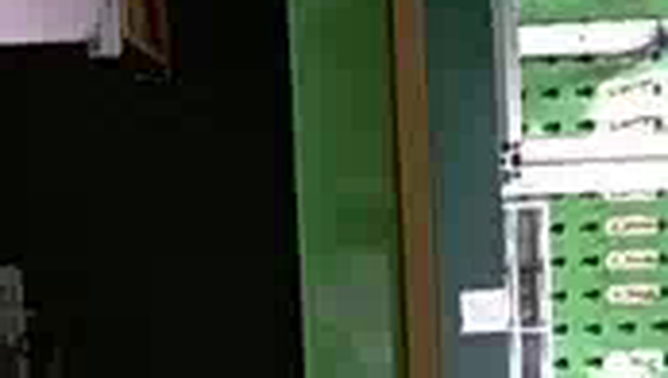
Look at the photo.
What's the camera's distance to pixel (584, 98)? Roughly is fine.
Answer: 126 cm
Compute the depth of pixel (573, 302) in camera coordinates. Roughly is fine.
Answer: 125 cm
What depth would a depth sensor at the camera report for pixel (9, 345)? Roughly is fine.
Answer: 110 cm
Which is closest to the camera between pixel (534, 310) and pixel (179, 25)?
Answer: Pixel (534, 310)
Would you say pixel (260, 368) lies more than 53 cm from where the camera is?
Answer: Yes
how far away is pixel (152, 40) from the camera in this shot
Roughly is fine.
Answer: 105 cm
How far is pixel (534, 310) located from pixel (260, 368)? Roughly is fine.
Answer: 43 cm
